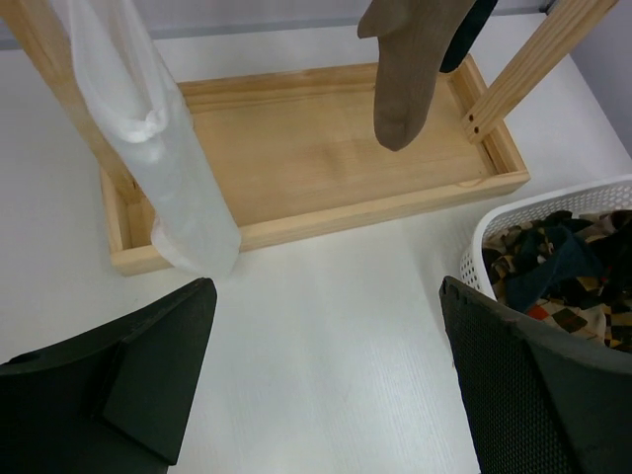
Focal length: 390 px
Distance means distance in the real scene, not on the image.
The distance from the point at (271, 279) to the point at (567, 61) is 0.72 meters.
The z-distance from the camera to the point at (316, 308) is 0.49 meters.
Measured point to point, the point at (547, 146) and the point at (390, 245) are 0.36 meters apart.
